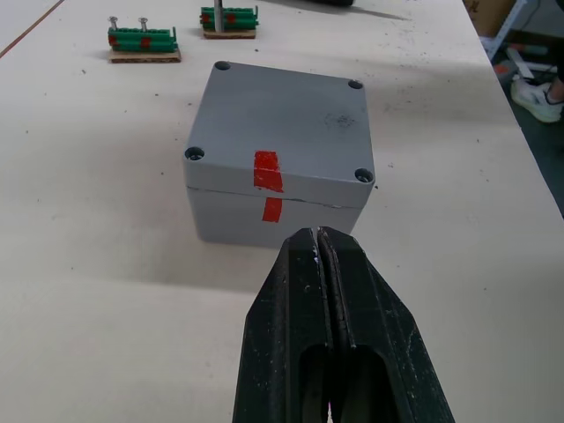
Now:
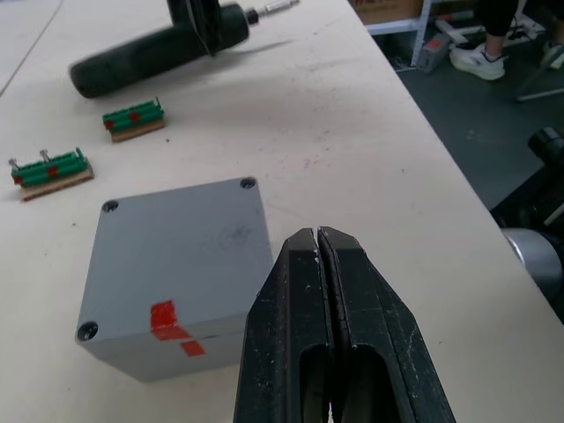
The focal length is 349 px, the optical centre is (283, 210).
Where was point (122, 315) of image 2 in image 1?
[227, 152]
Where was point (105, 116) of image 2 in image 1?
[204, 8]
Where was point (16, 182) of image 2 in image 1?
[109, 41]
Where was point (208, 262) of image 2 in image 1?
[312, 133]
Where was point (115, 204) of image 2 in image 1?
[227, 66]
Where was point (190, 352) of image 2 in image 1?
[267, 214]
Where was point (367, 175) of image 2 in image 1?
[444, 134]
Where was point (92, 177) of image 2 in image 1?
[179, 60]
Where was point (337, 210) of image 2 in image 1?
[411, 153]
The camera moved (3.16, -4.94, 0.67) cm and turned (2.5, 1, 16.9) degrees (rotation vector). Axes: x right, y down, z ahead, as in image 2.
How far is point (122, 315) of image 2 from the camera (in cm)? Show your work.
Same point in image 1: (227, 152)
Lens distortion: small
Without the rotation = (227, 152) rotated by (-2.5, -1, -16.9) degrees = (209, 187)
Shift in y = 187 - 315 = -128 px
Pixels from centre = 187 - 210 = -23 px
Depth = (focal length · move down - pixels from centre · move ahead) / shift = (349 · (-4.94) - (-23) · 0.67) / (-128) = (-1724.06 - (-15.41)) / (-128) = -1708.65 / (-128) = 13.3 cm
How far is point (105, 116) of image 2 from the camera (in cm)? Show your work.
Same point in image 1: (204, 8)
Lens distortion: small
Without the rotation = (204, 8) rotated by (-2.5, -1, -16.9) degrees = (147, 58)
Shift in y = 58 - 116 = -58 px
Pixels from centre = 58 - 210 = -152 px
Depth = (focal length · move down - pixels from centre · move ahead) / shift = (349 · (-4.94) - (-152) · 0.67) / (-58) = (-1724.06 - (-101.84)) / (-58) = -1622.22 / (-58) = 28.0 cm
